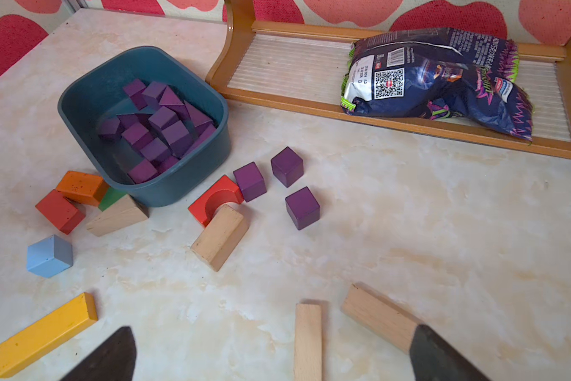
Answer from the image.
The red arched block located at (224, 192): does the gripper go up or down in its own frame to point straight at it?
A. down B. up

A.

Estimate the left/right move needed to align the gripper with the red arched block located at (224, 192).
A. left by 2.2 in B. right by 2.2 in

A.

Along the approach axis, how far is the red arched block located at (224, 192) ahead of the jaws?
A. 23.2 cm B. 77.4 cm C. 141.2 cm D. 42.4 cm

A.

